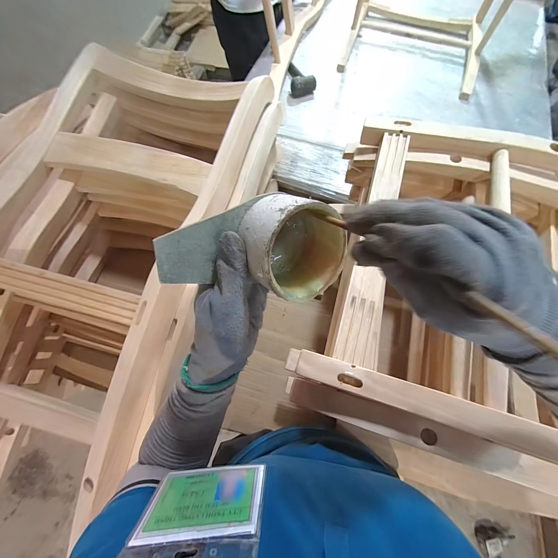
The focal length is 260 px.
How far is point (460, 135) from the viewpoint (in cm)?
42.7

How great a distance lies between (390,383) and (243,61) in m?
1.382

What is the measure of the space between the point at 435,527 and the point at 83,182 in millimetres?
746

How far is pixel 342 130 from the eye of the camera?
2.665ft

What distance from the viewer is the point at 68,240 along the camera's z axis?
0.569m

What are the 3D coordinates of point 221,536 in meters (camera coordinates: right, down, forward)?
(-0.042, 0.186, 0.185)

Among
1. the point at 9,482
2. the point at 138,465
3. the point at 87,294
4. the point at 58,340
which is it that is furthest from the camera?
the point at 9,482

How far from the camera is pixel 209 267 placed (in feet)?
0.685

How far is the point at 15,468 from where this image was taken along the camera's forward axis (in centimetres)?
110.5

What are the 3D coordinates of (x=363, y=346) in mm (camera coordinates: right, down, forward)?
(157, 125, 477)

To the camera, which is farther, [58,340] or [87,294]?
[58,340]

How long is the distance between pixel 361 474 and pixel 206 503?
5.59 inches

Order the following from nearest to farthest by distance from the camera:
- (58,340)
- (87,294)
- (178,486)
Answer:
1. (178,486)
2. (87,294)
3. (58,340)

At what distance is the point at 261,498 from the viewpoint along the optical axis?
213 mm

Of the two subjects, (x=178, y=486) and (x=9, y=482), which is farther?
(x=9, y=482)

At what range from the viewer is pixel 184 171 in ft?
1.621

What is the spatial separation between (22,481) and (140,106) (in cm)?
158.7

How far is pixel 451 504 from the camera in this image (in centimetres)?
110.2

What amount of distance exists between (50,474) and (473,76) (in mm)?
2346

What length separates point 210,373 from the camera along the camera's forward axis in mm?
221

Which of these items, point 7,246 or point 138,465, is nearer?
point 138,465

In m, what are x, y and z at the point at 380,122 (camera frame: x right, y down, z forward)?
(0.178, -0.275, 0.450)

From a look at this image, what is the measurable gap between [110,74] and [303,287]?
0.683 m
